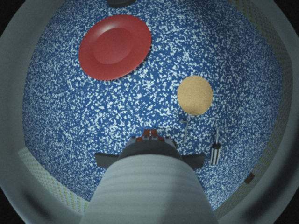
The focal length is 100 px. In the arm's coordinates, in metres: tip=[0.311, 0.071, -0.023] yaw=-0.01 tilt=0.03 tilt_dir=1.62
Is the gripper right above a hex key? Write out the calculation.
Hex key: at (186, 130)
Spot straight below the gripper: (150, 123)
Error right in the picture: about 0.080 m
Error up in the picture: about -0.016 m
Picture right, in the arm's axes = (cos(yaw), sin(yaw)) = (cos(-0.01), sin(-0.01)) = (1.000, -0.010)
Picture up, in the arm's axes = (-sin(yaw), cos(yaw)) = (0.010, 1.000)
Move = error right * picture right + error up * picture up = 0.080 * (1.000, -0.010) + (-0.016) * (0.010, 1.000) = (0.080, -0.017) m
New position = tip + move = (0.311, 0.071) + (0.080, -0.017) = (0.391, 0.054) m
Length of the move = sqrt(0.080^2 + (-0.017)^2) = 0.082 m
Lined up (within 0.02 m)? 0.082 >= 0.02, so no
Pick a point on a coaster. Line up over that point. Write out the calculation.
Coaster: at (194, 95)
Spot straight below the gripper: (150, 123)
Error right in the picture: about 0.095 m
Error up in the picture: about 0.062 m
Picture right, in the arm's axes = (cos(yaw), sin(yaw)) = (cos(-0.01), sin(-0.01)) = (1.000, -0.010)
Picture up, in the arm's axes = (-sin(yaw), cos(yaw)) = (0.010, 1.000)
Move = error right * picture right + error up * picture up = 0.095 * (1.000, -0.010) + 0.062 * (0.010, 1.000) = (0.096, 0.061) m
New position = tip + move = (0.311, 0.071) + (0.096, 0.061) = (0.407, 0.132) m
Length of the move = sqrt(0.096^2 + 0.061^2) = 0.114 m
Lined up to begin with (within 0.02 m)? 0.114 >= 0.02, so no
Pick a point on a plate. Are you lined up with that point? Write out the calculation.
Plate: at (114, 46)
Spot straight below the gripper: (150, 123)
Error right in the picture: about -0.081 m
Error up in the picture: about 0.172 m
Picture right, in the arm's axes = (cos(yaw), sin(yaw)) = (cos(-0.01), sin(-0.01)) = (1.000, -0.010)
Picture up, in the arm's axes = (-sin(yaw), cos(yaw)) = (0.010, 1.000)
Move = error right * picture right + error up * picture up = -0.081 * (1.000, -0.010) + 0.172 * (0.010, 1.000) = (-0.079, 0.173) m
New position = tip + move = (0.311, 0.071) + (-0.079, 0.173) = (0.232, 0.244) m
Length of the move = sqrt((-0.079)^2 + 0.173^2) = 0.190 m
Lined up (within 0.02 m)? 0.190 >= 0.02, so no
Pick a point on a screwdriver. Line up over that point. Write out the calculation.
Screwdriver: at (215, 150)
Spot straight below the gripper: (150, 123)
Error right in the picture: about 0.164 m
Error up in the picture: about -0.068 m
Picture right, in the arm's axes = (cos(yaw), sin(yaw)) = (cos(-0.01), sin(-0.01)) = (1.000, -0.010)
Picture up, in the arm's axes = (-sin(yaw), cos(yaw)) = (0.010, 1.000)
Move = error right * picture right + error up * picture up = 0.164 * (1.000, -0.010) + (-0.068) * (0.010, 1.000) = (0.163, -0.070) m
New position = tip + move = (0.311, 0.071) + (0.163, -0.070) = (0.474, 0.001) m
Length of the move = sqrt(0.163^2 + (-0.070)^2) = 0.177 m
Lined up to begin with (within 0.02 m)? 0.177 >= 0.02, so no
